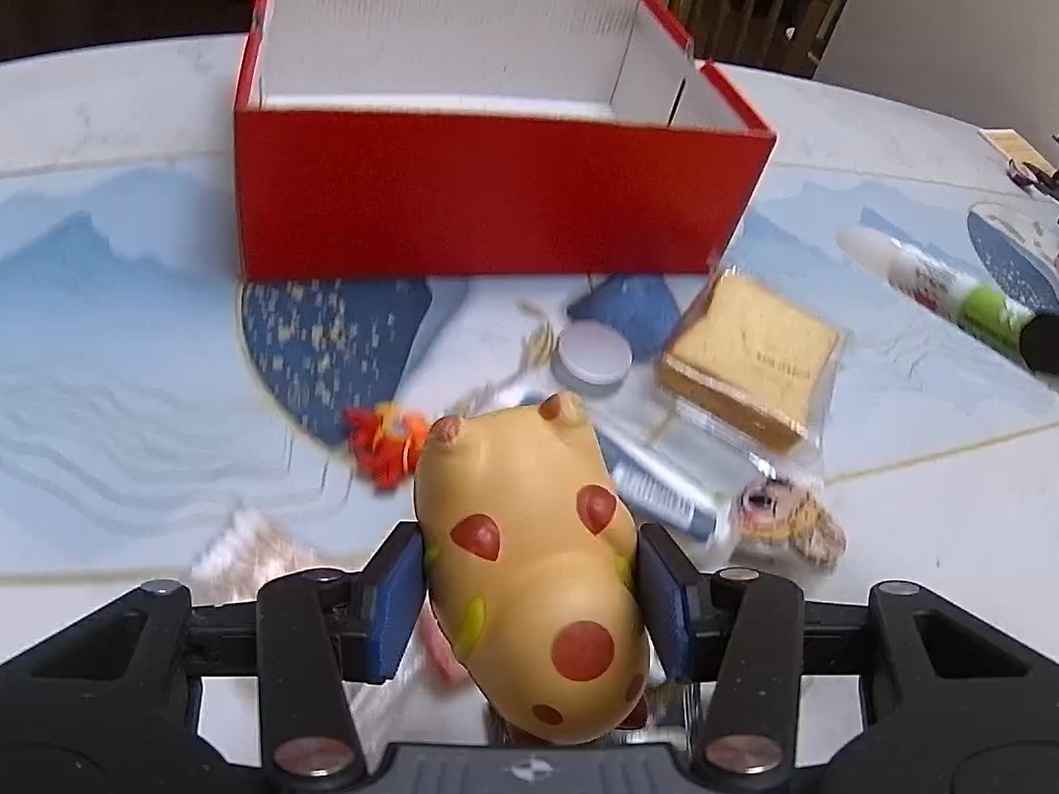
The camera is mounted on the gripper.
Q: Where in the image do you see a small round tin, and how far from the camera (in centimeters)?
A: [592, 358], 36 centimeters
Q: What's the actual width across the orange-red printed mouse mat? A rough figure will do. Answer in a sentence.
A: I can't tell, because I don't see any orange-red printed mouse mat.
Q: Where in the image can you see the table?
A: [28, 317]
Q: Give a pixel on a bagged toast slice, and its distance along the optical axis in centimeters.
A: [748, 358], 37 centimeters
